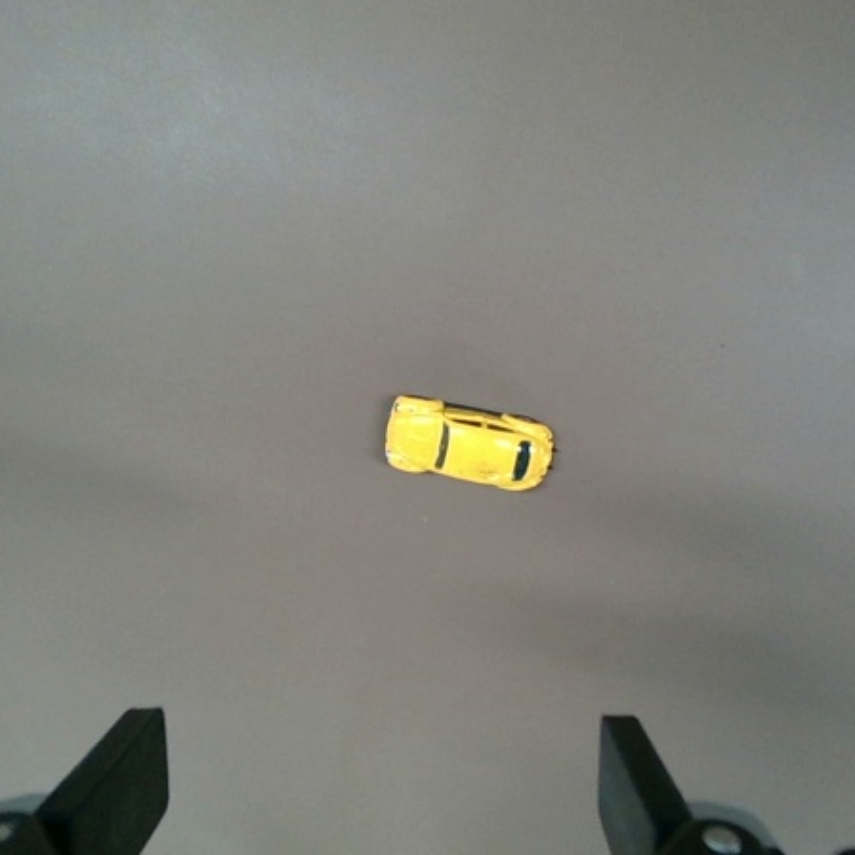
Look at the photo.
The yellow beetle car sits 29.6 cm from the gripper's fingertips.
